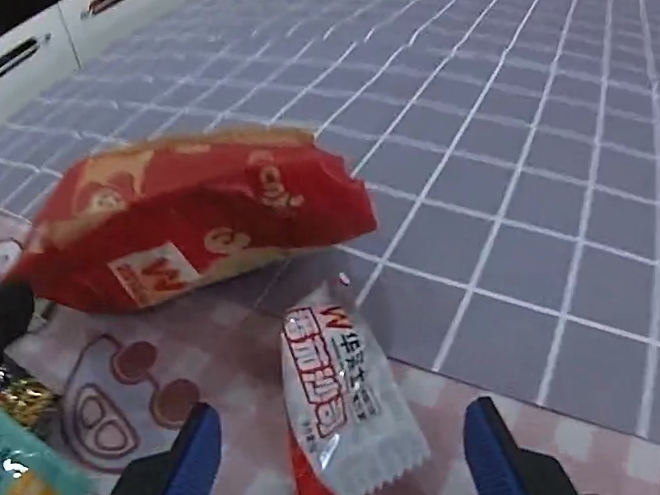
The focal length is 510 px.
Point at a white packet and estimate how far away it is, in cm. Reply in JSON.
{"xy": [348, 420], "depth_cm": 12.7}
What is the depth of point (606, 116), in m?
0.237
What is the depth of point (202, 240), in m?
0.155
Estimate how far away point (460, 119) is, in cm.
24.5
